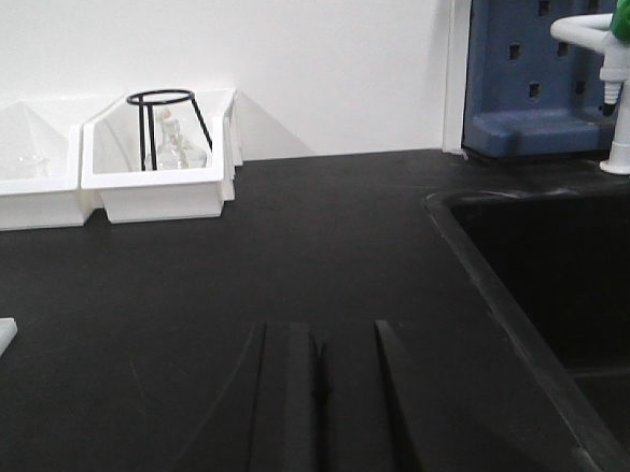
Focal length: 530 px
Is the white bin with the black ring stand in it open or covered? It is open at the top.
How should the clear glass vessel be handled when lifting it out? Gently, with a light, steady grip
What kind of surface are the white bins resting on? They are resting on a flat black countertop.
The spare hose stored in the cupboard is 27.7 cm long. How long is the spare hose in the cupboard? The spare hose is 27.7 cm long.
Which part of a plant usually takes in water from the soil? The roots
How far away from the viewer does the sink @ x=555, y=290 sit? 69.5cm
